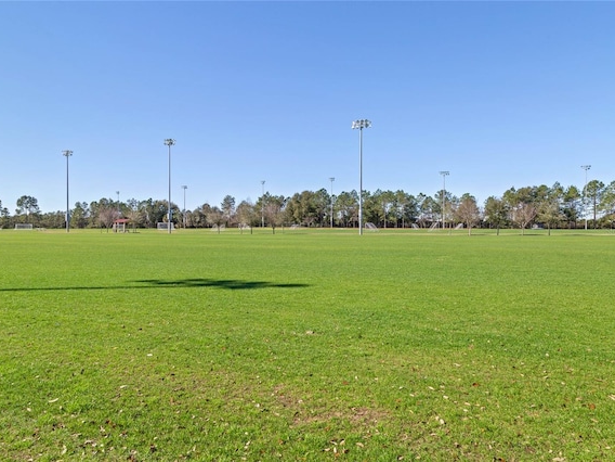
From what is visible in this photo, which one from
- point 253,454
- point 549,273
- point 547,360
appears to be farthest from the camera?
point 549,273

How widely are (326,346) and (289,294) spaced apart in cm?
476

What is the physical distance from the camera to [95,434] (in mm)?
3868

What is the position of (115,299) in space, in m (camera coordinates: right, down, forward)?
(-4.74, 1.70, 10.31)

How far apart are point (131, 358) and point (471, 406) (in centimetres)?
446

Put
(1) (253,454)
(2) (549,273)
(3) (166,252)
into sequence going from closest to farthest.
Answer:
(1) (253,454)
(2) (549,273)
(3) (166,252)

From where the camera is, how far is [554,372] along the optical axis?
548cm

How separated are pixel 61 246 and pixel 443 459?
35251 millimetres

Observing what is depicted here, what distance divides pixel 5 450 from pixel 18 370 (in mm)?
2116

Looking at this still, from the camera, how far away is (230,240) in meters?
47.1

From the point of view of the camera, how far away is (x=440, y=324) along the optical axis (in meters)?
7.99

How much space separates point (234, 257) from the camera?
75.0 feet

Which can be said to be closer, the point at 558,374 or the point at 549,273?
the point at 558,374

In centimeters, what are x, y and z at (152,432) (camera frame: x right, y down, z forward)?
(-145, 188, 391)

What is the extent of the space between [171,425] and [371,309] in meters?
5.97

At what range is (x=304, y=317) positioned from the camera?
8.55 meters

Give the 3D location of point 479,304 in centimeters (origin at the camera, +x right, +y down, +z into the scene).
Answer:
(402, 172, 1000)

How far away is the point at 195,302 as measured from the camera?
398 inches

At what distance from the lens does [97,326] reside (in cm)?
767

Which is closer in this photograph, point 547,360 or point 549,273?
point 547,360

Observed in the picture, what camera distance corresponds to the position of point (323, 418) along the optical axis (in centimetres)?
423

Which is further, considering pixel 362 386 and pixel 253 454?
pixel 362 386

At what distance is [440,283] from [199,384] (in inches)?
387
